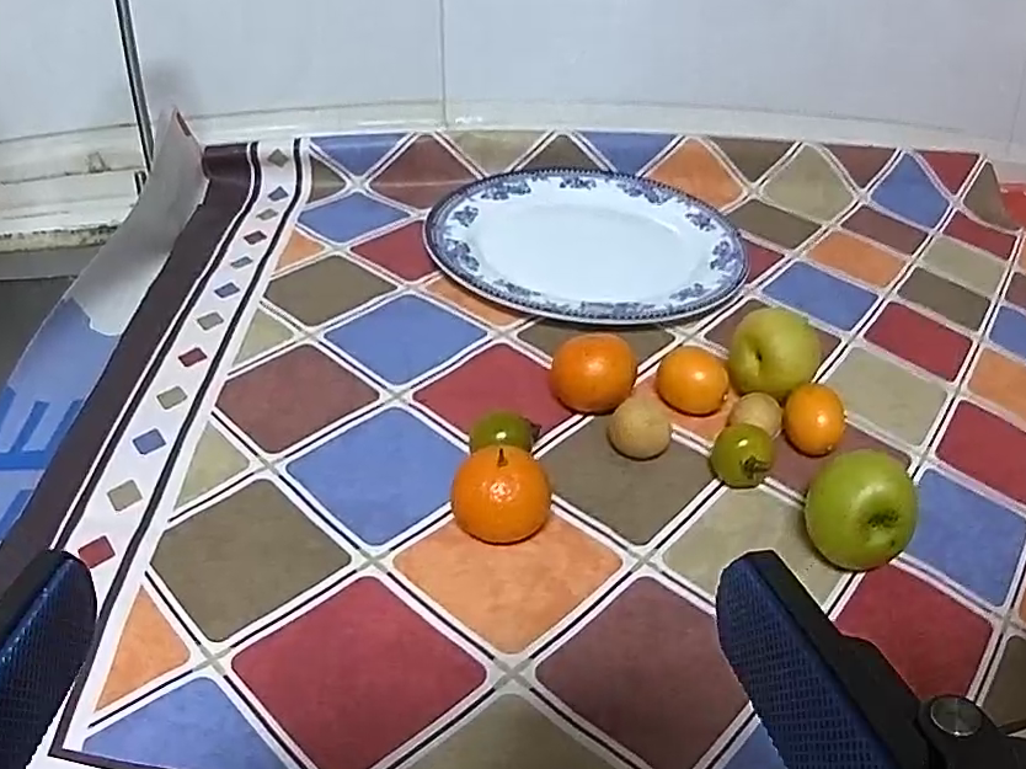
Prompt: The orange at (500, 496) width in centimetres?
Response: approx. 3.9 cm

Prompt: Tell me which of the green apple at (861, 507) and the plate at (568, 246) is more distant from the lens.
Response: the plate

